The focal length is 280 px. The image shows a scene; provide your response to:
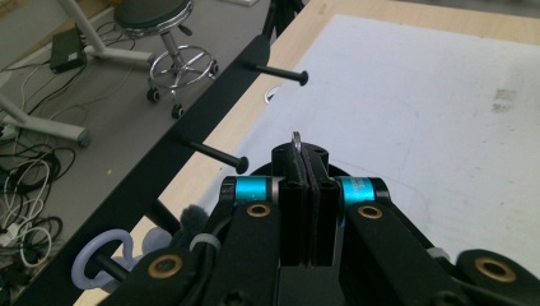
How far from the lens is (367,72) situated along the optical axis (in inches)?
17.09

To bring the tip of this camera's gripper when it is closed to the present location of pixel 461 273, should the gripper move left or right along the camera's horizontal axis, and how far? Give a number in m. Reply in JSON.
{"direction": "right", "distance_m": 0.029}

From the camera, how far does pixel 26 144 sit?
4.429 ft

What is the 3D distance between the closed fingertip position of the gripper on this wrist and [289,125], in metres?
0.28

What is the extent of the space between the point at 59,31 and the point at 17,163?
113.0cm

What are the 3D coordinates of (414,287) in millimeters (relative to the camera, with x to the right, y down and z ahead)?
(25, 24, 48)

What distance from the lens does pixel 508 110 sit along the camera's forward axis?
361mm

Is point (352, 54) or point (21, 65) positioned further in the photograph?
point (21, 65)

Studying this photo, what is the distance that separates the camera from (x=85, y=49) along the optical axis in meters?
1.73

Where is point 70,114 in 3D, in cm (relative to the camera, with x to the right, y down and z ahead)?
(-106.1, -20.5, 145.8)

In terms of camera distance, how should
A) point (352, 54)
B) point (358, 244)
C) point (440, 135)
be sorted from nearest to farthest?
point (358, 244)
point (440, 135)
point (352, 54)

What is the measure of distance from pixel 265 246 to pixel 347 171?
0.957 ft

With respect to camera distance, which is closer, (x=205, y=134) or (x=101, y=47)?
(x=205, y=134)

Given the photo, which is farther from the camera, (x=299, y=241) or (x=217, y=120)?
(x=217, y=120)

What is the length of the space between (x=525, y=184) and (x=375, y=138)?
0.537ft

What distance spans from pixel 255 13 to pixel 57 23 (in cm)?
111.9

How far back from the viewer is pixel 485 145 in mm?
334

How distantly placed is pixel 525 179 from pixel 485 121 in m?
0.09

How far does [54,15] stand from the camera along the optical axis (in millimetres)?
1421

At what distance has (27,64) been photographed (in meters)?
1.79

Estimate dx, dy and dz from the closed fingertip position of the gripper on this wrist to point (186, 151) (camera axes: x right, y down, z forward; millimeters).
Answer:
(-56, -8, 40)

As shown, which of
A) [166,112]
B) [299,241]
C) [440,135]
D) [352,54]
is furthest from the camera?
[166,112]

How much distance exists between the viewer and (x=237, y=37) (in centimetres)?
169.1

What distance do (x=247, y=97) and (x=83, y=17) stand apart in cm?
156.8

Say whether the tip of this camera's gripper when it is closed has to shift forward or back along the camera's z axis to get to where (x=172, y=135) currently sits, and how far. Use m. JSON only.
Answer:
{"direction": "forward", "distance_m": 0.028}

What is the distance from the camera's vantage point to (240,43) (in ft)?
5.40

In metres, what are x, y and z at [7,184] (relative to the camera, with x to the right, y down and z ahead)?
(-1.136, 0.136, 1.184)
